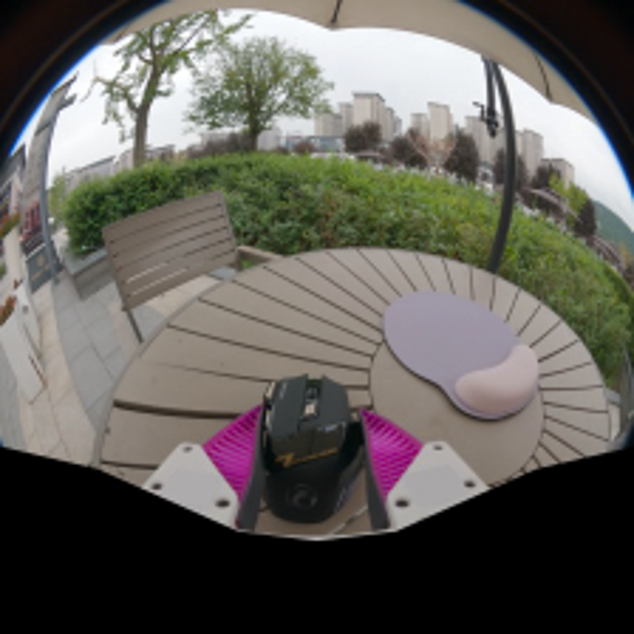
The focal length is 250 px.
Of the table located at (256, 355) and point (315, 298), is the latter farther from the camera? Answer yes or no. Yes
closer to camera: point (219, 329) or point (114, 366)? Point (219, 329) is in front.
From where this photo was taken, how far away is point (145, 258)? I'd estimate 25.6 in.
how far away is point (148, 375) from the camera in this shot Depth: 9.0 in.
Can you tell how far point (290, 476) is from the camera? Approximately 4.2 in.
